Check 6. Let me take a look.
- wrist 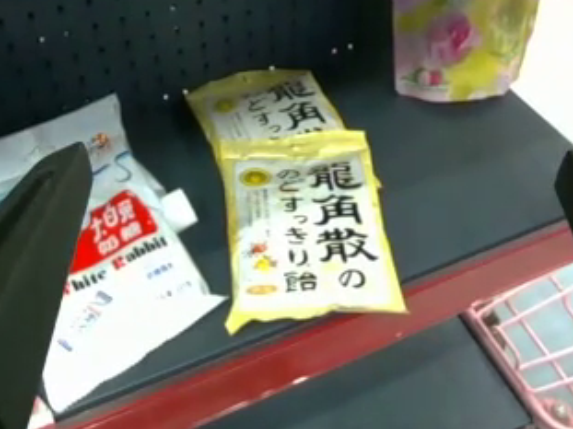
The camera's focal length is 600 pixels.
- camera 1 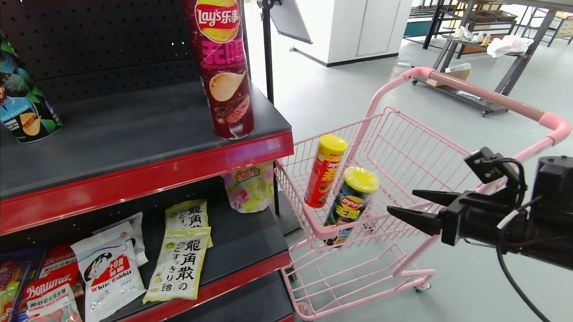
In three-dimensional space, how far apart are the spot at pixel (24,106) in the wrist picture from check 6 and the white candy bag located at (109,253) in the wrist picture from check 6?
Around 8.2 in.

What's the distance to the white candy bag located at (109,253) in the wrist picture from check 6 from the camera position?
Around 17.9 in.

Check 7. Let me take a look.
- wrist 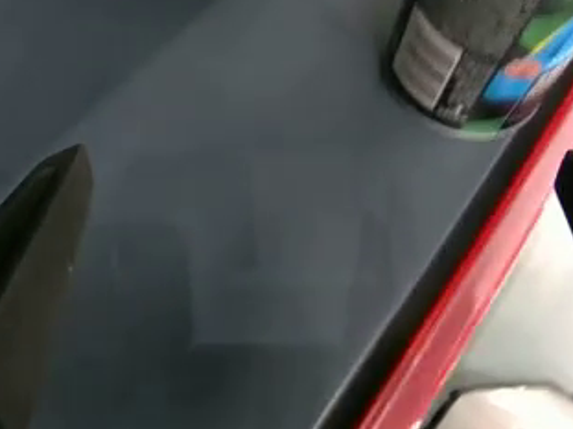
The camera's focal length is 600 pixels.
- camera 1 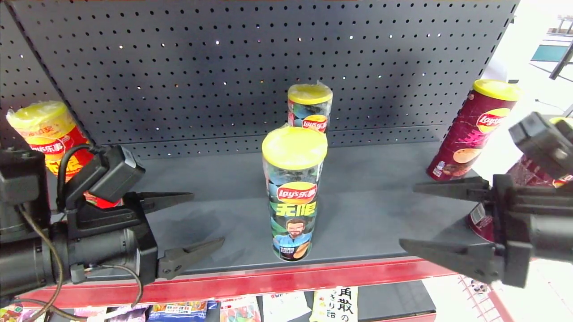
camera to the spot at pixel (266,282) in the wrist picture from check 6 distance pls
Around 17.9 in.

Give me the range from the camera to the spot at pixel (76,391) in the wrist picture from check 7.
Around 7.5 in.

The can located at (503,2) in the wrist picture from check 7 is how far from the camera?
Around 7.0 in.

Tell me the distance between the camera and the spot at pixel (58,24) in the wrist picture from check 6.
Around 20.7 in.

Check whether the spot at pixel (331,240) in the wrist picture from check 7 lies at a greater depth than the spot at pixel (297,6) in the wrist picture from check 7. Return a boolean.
False

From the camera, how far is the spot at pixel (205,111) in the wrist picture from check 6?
Around 23.6 in.

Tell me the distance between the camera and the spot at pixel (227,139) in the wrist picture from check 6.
Around 22.4 in.

